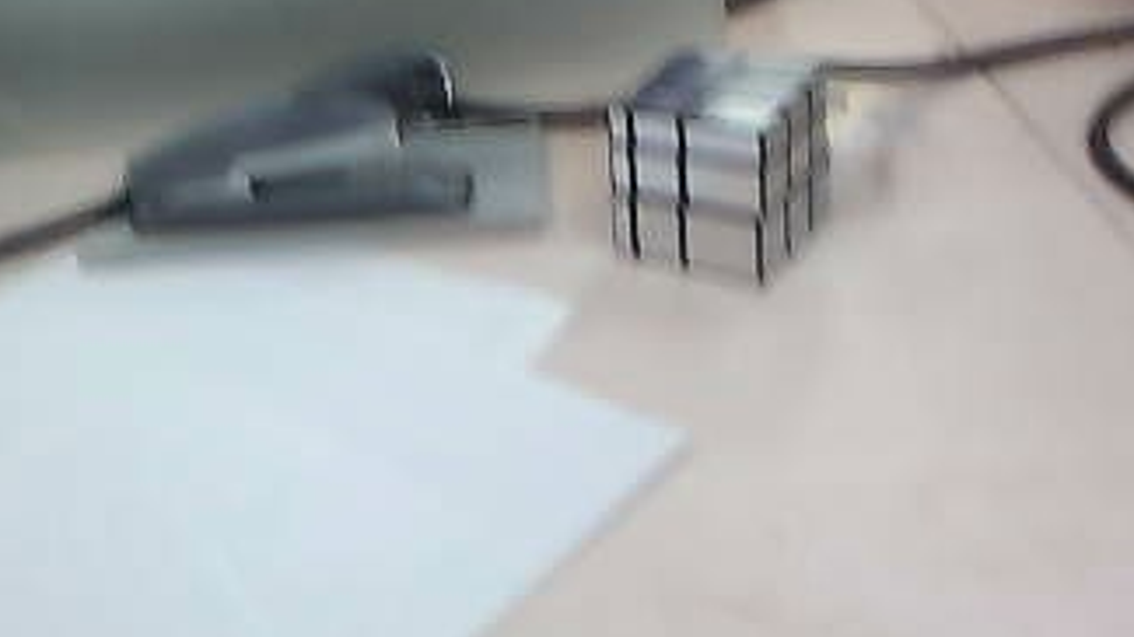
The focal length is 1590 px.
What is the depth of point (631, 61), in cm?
70.2
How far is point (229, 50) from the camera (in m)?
0.703
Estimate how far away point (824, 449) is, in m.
0.457
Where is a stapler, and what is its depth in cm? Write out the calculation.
Position in the image: (369, 141)
Edges: (161, 146), (535, 136)
Apparent size = √((535 - 161)² + (146 - 136)²) = 374 px
Real size ≈ 15.7 cm
Distance = focal length × real size / apparent size = 1590 × 15.7 / 374 = 66.7 cm
